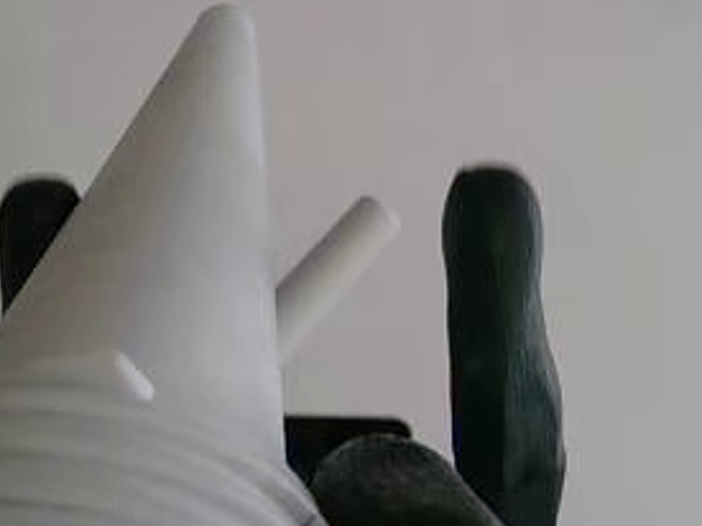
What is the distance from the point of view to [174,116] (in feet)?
0.640

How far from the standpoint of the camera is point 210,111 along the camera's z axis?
0.203 metres

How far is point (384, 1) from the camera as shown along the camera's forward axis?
66.5 cm

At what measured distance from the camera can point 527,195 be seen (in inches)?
6.66

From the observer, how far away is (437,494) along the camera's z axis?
81 millimetres

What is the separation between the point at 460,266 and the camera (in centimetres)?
17.0

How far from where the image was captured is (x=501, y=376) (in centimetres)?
16.8

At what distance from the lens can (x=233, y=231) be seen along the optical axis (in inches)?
5.71

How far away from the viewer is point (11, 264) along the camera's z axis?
198 mm
